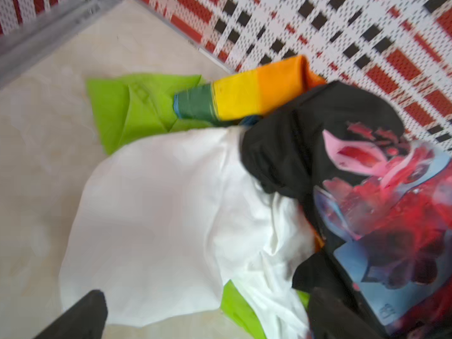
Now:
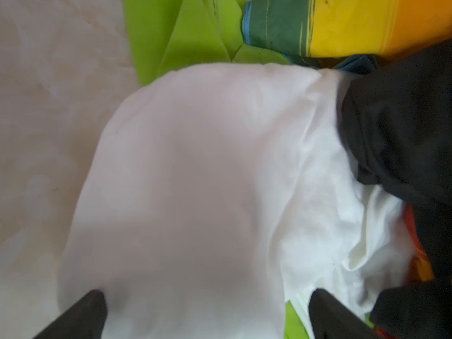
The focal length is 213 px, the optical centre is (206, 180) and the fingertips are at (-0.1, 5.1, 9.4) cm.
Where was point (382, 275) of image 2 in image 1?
[299, 256]
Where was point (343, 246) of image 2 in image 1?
[261, 237]
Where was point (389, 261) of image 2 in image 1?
[302, 245]
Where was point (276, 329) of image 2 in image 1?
[214, 293]
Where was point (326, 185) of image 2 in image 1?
[241, 198]
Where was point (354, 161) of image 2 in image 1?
[256, 180]
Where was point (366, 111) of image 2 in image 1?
[251, 147]
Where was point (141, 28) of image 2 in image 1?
[105, 121]
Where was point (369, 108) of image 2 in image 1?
[253, 145]
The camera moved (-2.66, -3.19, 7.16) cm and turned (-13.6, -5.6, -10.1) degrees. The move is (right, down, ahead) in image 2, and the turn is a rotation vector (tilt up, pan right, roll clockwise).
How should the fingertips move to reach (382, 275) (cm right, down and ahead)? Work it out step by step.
In image 1: (299, 256)
Lens distortion: small
Corrected for the turn = (299, 256) rotated by (13.6, 5.6, 10.1) degrees = (308, 221)
Disparity in x = 308 - 382 = -74 px
Pixels from centre = 308 - 206 = 102 px
Depth = (focal length · move right - pixels from centre · move ahead) / disparity = (213 · (-2.66) - 102 · 7.16) / (-74) = (-566.58 - 730.32) / (-74) = -1296.9 / (-74) = 17.5 cm
Right of the camera ≈ 14.4 cm
Down from the camera ≈ 7.3 cm
From the fingertips = (right, down, depth) - fingertips = (14.4, 7.3, 17.5) - (-0.1, 5.1, 9.4) = (14.5, 2.2, 8.1) cm
Between the fingers? no
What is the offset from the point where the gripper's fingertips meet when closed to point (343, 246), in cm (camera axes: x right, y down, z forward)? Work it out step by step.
In image 1: (261, 237)
Lens distortion: small
Corrected for the turn = (261, 237) rotated by (13.6, 5.6, 10.1) degrees = (275, 197)
Disparity in x = 275 - 343 = -68 px
Pixels from centre = 275 - 206 = 69 px
Depth = (focal length · move right - pixels from centre · move ahead) / disparity = (213 · (-2.66) - 69 · 7.16) / (-68) = (-566.58 - 494.04) / (-68) = -1060.62 / (-68) = 15.6 cm
Right of the camera ≈ 10.0 cm
Down from the camera ≈ 4.5 cm
From the fingertips = (right, down, depth) - fingertips = (10.0, 4.5, 15.6) - (-0.1, 5.1, 9.4) = (10.1, -0.6, 6.2) cm
Between the fingers? no
